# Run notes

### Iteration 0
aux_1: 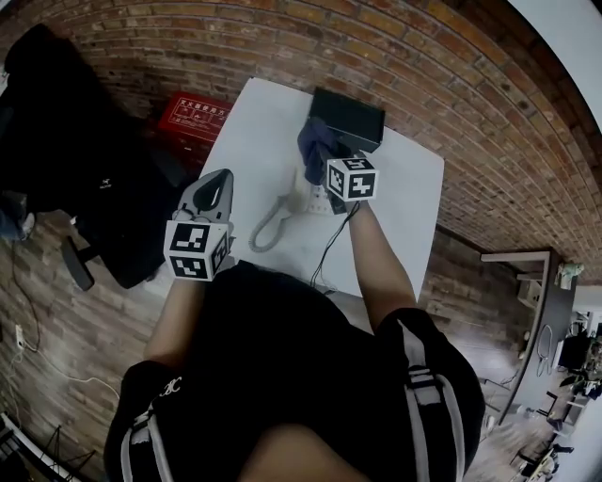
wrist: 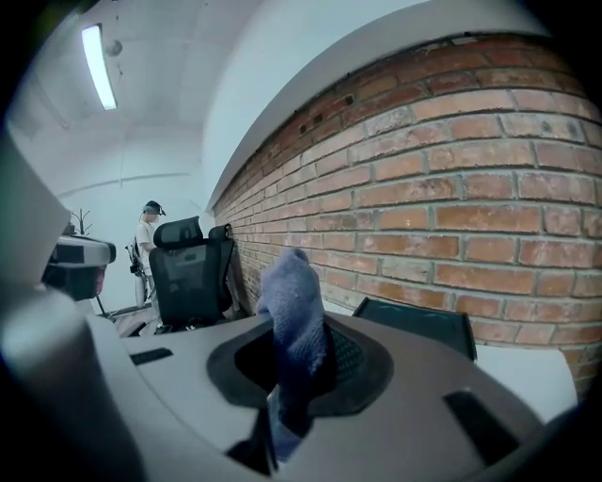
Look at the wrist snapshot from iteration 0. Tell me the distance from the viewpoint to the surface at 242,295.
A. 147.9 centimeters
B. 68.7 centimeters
A.

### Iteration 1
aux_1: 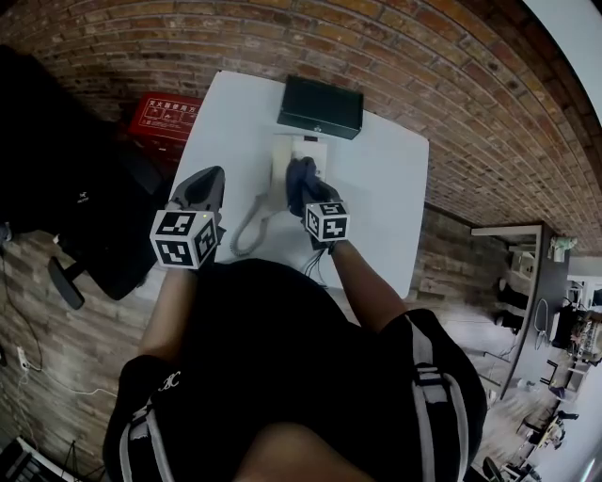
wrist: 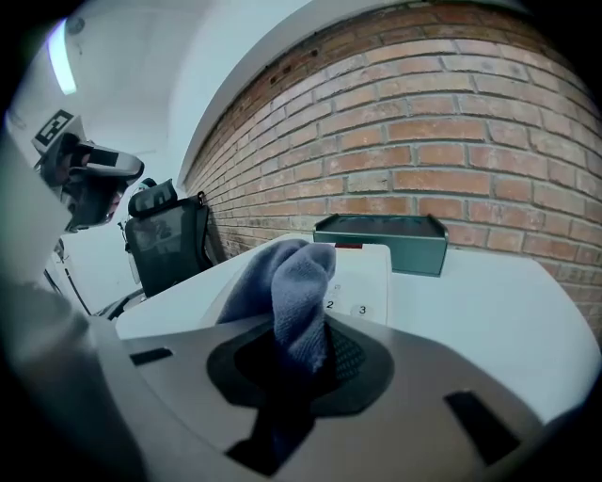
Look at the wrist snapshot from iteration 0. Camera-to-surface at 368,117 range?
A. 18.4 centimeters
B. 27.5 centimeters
B.
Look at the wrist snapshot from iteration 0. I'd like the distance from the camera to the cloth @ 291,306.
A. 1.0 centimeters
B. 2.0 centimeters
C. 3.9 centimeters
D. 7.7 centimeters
D.
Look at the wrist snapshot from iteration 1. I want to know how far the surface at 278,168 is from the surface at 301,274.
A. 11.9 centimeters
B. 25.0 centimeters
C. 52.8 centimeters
C.
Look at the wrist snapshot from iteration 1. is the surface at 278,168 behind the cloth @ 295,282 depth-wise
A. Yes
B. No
A.
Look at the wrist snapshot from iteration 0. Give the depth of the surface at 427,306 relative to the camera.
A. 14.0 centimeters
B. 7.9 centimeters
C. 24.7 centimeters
C.
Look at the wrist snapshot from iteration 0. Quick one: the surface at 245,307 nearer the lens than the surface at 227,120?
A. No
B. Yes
A.
